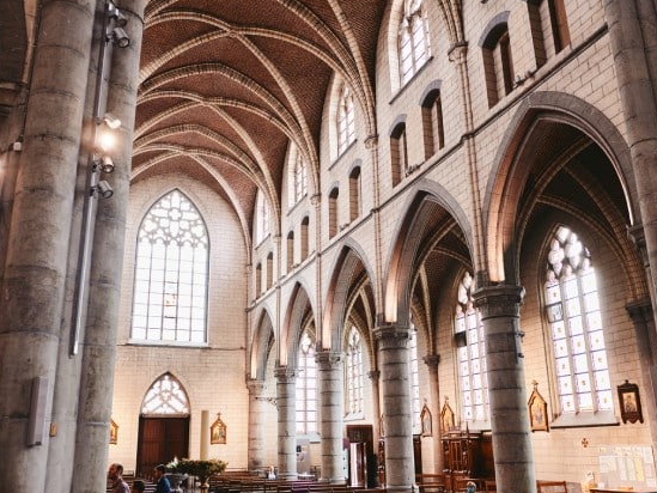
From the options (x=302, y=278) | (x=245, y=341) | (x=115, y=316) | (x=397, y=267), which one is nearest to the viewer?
(x=115, y=316)

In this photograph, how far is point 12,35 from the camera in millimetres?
6736

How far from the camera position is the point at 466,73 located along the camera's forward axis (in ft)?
44.0

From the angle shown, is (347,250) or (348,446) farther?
(348,446)

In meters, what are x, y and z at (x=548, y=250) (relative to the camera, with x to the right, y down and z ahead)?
(6.28, 0.12, 17.95)

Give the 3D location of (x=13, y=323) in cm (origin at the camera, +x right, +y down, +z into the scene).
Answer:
(-290, 71, 573)

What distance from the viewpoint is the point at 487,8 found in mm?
12959

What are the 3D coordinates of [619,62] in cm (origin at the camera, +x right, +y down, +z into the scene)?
(398, -251, 869)

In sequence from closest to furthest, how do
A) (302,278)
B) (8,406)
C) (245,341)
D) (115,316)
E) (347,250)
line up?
(8,406) < (115,316) < (347,250) < (302,278) < (245,341)

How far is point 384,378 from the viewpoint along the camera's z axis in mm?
15552

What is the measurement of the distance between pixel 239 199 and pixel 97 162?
22.3m

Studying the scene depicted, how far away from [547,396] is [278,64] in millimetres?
13129

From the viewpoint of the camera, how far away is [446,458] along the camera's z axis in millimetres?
20445

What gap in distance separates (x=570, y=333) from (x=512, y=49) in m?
8.40

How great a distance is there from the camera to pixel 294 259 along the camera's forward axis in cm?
2364

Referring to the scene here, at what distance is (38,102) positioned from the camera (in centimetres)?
638

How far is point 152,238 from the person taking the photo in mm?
27529

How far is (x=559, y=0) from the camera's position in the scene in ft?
37.5

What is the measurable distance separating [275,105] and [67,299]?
16.5 meters

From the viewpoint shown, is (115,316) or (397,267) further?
(397,267)

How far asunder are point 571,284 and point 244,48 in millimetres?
12407

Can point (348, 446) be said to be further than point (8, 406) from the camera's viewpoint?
Yes

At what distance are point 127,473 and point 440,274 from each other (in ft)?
47.3
